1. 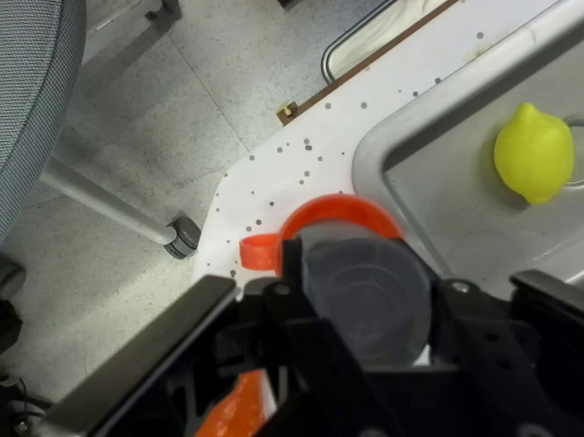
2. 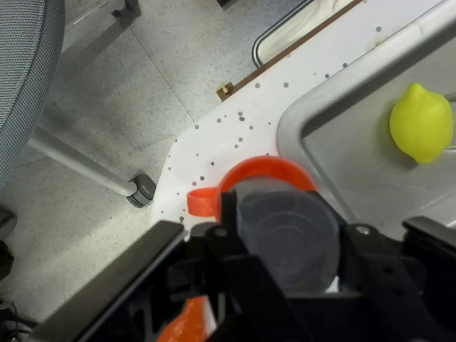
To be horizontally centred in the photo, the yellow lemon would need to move left.
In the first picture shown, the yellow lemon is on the right.
